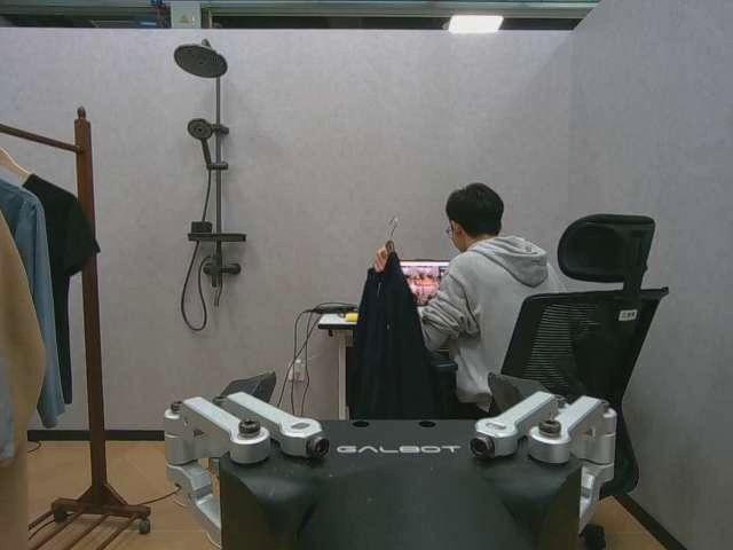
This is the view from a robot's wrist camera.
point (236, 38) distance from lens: 2.3 m
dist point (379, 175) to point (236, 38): 1.0 m
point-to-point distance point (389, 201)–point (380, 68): 0.7 m
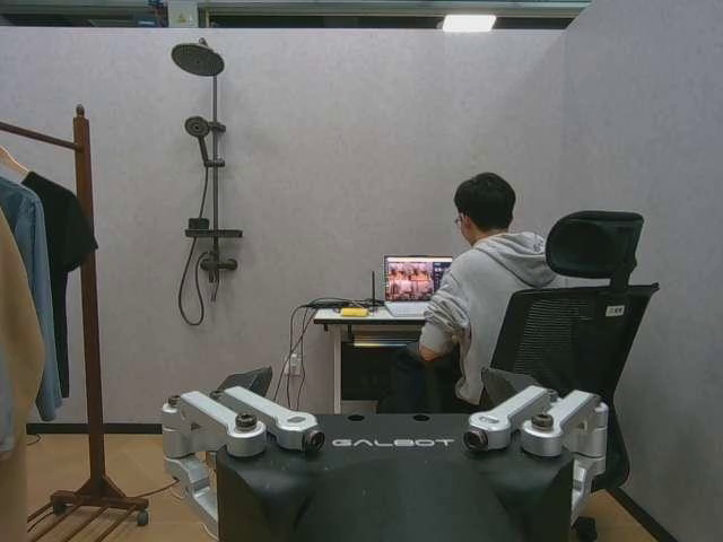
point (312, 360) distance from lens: 2.4 m
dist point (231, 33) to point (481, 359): 2.1 m
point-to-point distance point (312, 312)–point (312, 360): 0.3 m
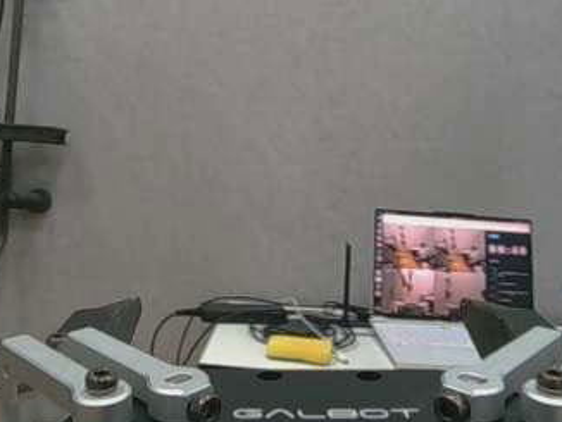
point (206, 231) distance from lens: 1.7 m
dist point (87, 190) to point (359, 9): 0.8 m
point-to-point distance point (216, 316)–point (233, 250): 0.3 m
